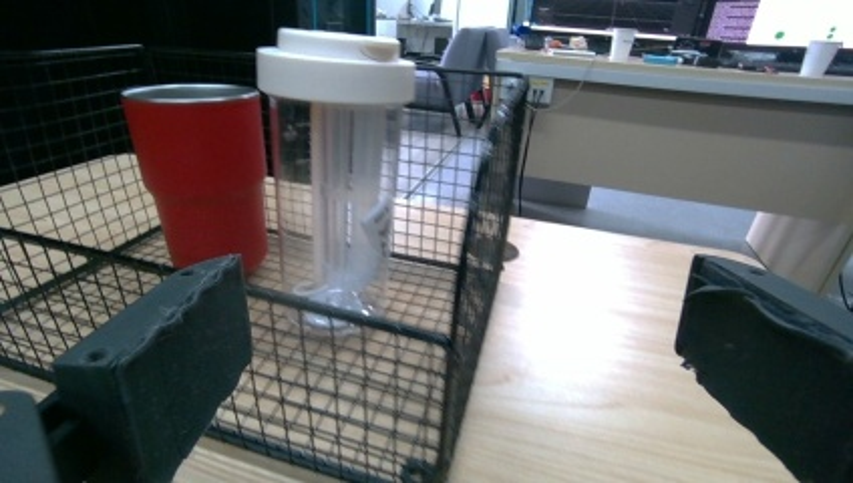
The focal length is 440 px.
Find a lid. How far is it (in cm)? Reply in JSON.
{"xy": [332, 67], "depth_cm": 20.6}
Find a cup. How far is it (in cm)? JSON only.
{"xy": [194, 121], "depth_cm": 26.7}
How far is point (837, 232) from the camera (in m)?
1.40
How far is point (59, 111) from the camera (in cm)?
120.4
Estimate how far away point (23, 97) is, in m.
1.06
